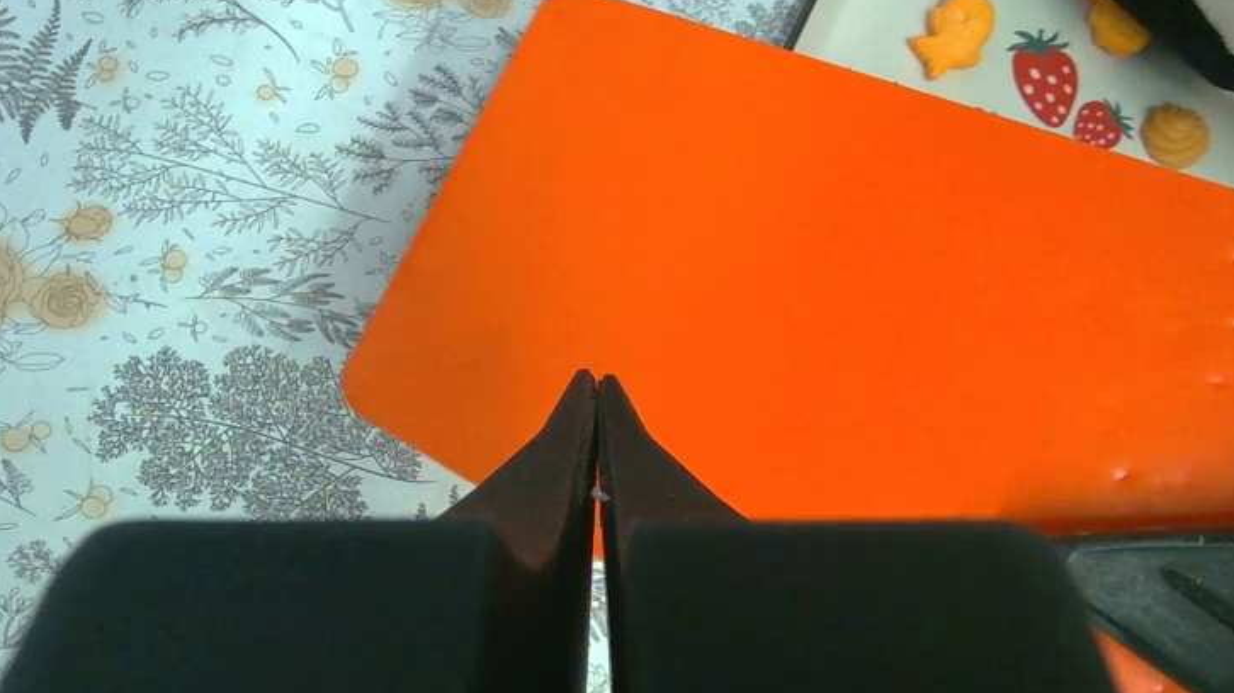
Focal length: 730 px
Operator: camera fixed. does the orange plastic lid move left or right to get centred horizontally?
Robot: left
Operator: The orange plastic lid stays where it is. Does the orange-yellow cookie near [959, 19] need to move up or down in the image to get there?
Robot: down
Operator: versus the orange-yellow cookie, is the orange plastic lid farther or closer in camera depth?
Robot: closer
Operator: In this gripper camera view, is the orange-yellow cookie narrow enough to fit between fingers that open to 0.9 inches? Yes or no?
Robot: no
